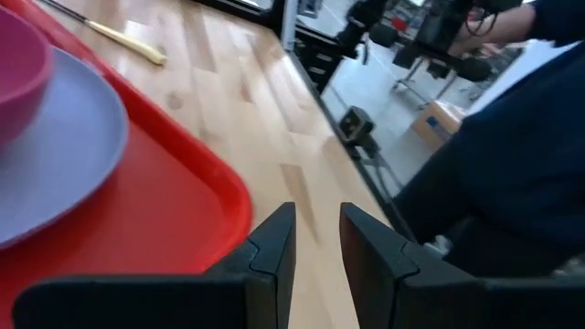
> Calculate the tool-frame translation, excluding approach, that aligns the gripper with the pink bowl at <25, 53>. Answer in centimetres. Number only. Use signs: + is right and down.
-20.7, -6.1
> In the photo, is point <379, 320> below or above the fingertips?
below
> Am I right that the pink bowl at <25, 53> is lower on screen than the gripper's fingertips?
no
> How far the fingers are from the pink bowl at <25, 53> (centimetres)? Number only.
25.4
